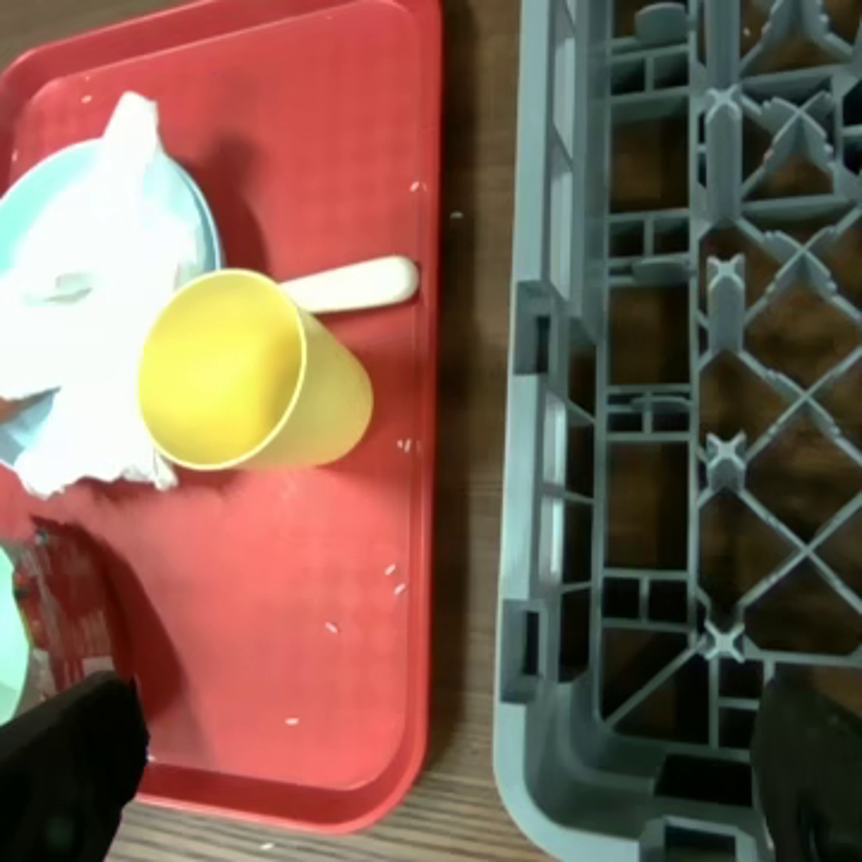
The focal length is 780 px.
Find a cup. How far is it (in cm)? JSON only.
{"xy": [255, 398], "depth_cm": 34.7}
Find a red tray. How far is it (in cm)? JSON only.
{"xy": [271, 590], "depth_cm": 36.3}
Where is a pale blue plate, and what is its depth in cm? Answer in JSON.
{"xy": [58, 171], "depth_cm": 42.8}
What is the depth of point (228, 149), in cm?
40.8
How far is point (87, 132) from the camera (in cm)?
44.7
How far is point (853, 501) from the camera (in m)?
0.27
